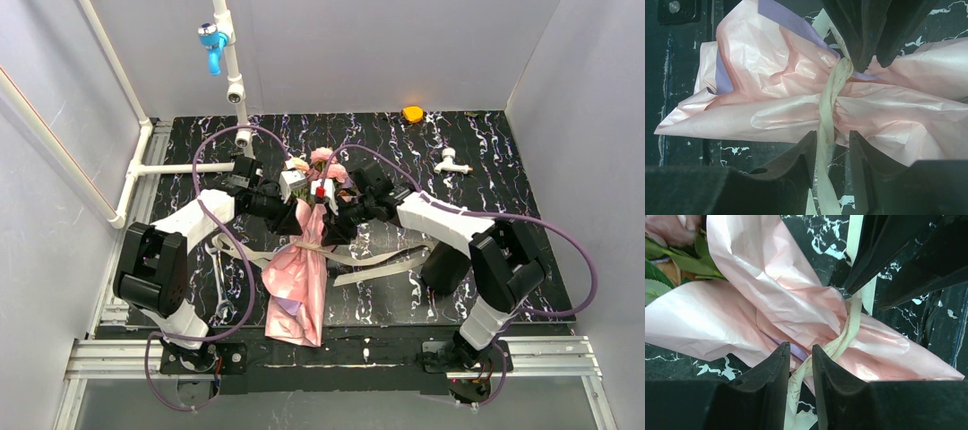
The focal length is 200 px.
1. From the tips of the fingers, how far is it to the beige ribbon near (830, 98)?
3.5 cm, roughly.
